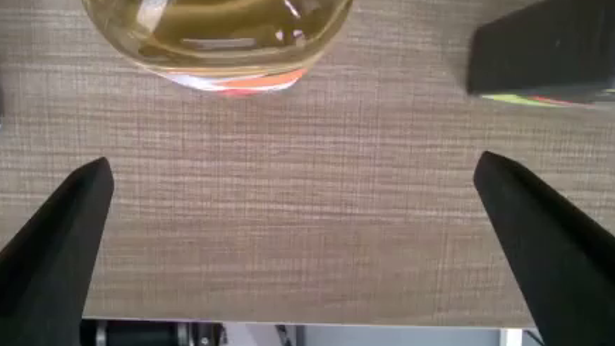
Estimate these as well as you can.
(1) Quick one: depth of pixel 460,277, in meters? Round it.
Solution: about 0.25 m
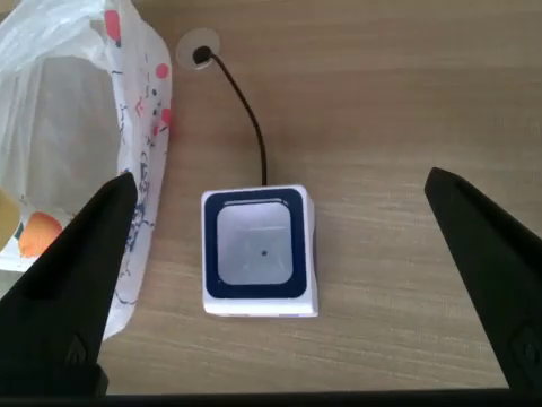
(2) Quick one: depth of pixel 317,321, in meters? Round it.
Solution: about 0.33 m
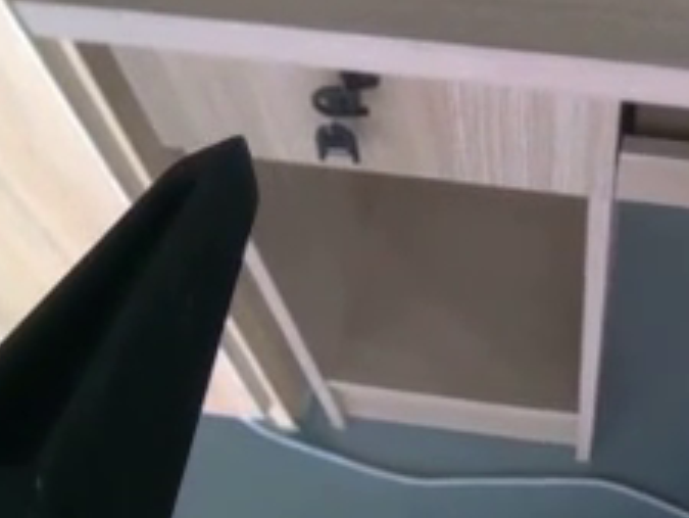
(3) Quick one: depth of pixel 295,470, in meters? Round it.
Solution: about 1.13 m
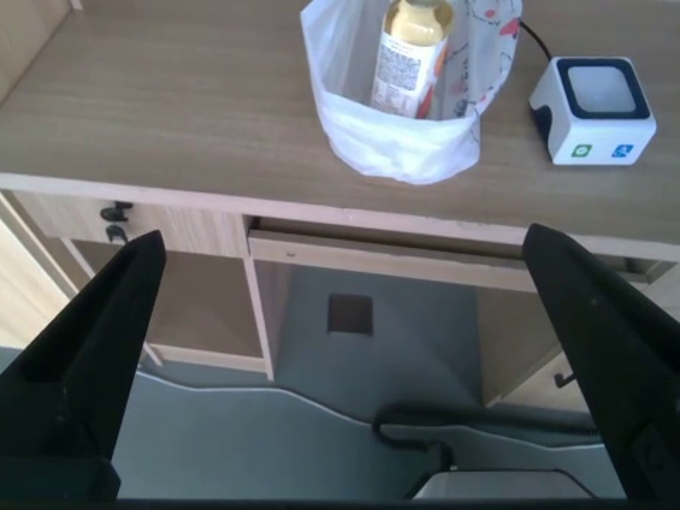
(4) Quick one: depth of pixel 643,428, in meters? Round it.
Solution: about 0.09 m
